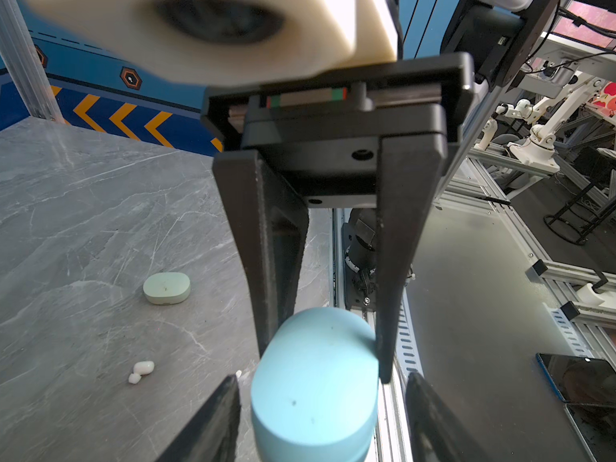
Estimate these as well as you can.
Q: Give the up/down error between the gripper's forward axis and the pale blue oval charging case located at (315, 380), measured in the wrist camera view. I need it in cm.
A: up by 1.1 cm
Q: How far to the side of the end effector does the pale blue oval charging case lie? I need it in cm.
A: left by 0.3 cm
